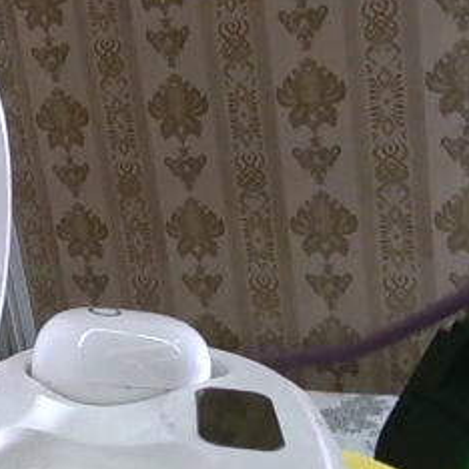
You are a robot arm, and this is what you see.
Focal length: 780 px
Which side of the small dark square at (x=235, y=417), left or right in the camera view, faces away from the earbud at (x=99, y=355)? Right.
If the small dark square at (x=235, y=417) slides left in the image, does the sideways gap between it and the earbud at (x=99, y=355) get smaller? Yes.
